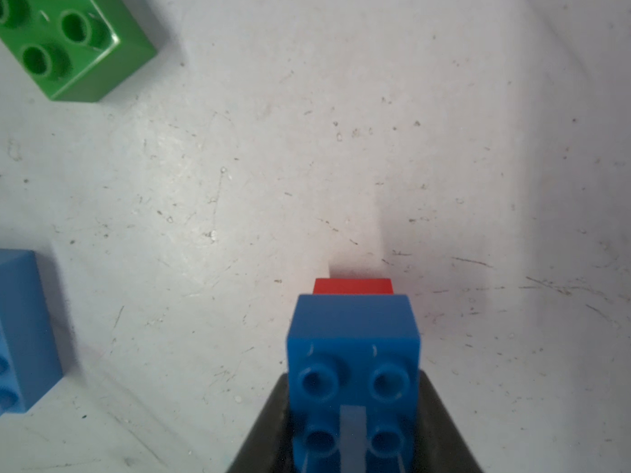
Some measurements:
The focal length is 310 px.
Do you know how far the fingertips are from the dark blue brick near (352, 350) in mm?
Estimated at 30 mm.
